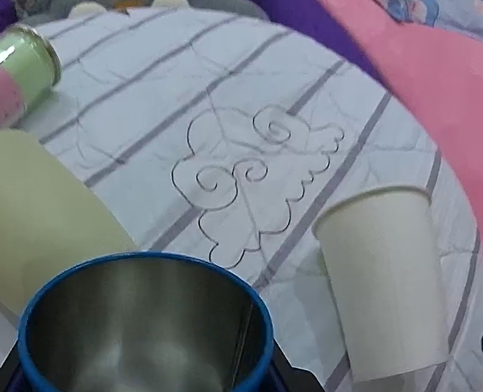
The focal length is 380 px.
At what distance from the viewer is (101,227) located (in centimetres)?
15.9

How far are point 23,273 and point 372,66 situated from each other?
72.6 cm

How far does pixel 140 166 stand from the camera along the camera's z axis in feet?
0.828

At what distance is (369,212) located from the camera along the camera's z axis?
0.176 metres

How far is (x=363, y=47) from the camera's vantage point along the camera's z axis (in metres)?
0.733

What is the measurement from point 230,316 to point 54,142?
0.690ft

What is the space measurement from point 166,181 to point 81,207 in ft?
0.300

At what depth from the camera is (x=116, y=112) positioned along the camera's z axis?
0.282 metres

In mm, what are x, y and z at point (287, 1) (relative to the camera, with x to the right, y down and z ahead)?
(130, -444, 781)

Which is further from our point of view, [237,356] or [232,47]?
[232,47]

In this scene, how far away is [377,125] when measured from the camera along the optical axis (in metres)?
0.316

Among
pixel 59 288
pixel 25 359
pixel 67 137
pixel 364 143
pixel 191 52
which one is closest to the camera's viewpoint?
pixel 25 359

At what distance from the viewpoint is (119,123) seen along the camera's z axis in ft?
0.903

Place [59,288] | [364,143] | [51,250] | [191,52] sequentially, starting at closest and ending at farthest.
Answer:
[59,288]
[51,250]
[364,143]
[191,52]

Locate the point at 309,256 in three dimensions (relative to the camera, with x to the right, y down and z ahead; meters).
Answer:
(0.043, 0.036, 0.230)

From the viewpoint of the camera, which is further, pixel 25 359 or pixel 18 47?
pixel 18 47

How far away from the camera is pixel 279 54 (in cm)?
35.9

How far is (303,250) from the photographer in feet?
0.760

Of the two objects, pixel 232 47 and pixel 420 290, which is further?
pixel 232 47

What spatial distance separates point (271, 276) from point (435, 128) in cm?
53.2

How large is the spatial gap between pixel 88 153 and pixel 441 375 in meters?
0.283

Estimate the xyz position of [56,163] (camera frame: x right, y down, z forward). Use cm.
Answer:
(-9.3, -1.8, 17.4)

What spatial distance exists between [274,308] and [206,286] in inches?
3.84
